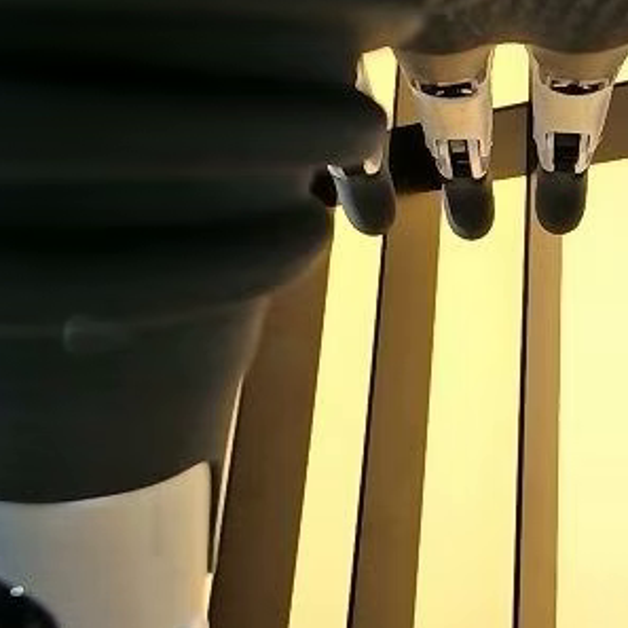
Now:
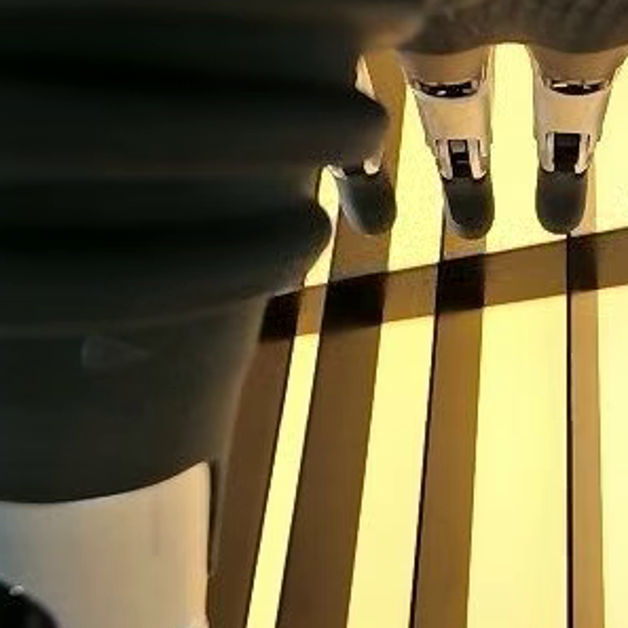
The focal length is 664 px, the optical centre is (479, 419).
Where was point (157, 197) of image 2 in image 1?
on the gripper
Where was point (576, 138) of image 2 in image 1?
on the gripper
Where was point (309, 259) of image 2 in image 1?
on the gripper
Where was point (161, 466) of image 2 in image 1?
on the gripper
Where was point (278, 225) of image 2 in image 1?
on the gripper
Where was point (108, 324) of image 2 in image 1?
on the gripper
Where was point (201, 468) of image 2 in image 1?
on the gripper
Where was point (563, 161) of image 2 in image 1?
on the gripper
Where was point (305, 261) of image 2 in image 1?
on the gripper
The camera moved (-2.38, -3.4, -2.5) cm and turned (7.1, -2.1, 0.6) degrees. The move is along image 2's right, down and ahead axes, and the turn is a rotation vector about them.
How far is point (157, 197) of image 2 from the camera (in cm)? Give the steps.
Match in image 1: it moves with the camera, so can't triangulate
Depth: about 4.8 cm
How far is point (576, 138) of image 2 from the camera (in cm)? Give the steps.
Match in image 1: it moves with the camera, so can't triangulate
Depth: about 15.9 cm
